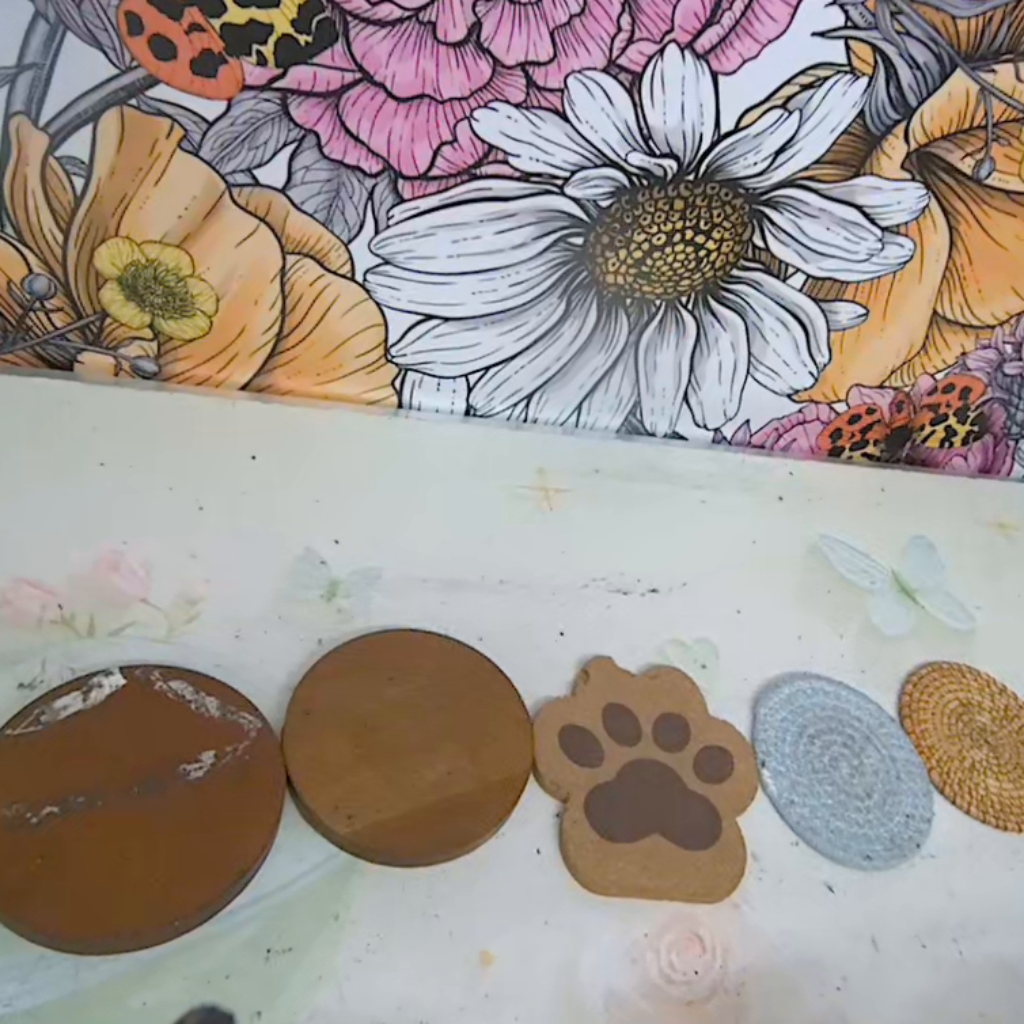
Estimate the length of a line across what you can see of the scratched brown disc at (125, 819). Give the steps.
True size ≈ 10.9 cm
Edge pixels: (89, 673), (156, 945)
Apparent size = √((156 − 89)² + (945 − 673)²) = 280 px
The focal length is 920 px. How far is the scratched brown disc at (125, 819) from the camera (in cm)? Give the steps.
Distance = focal length × true size ÷ apparent size = 920 × 10.9 ÷ 280 = 35.8 cm
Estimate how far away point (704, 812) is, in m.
0.441
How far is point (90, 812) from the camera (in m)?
0.341
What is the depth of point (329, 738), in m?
0.394
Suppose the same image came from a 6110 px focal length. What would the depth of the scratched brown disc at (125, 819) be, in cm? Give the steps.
Distance = focal length × true size ÷ apparent size = 6110 × 10.9 ÷ 280 = 237.9 cm
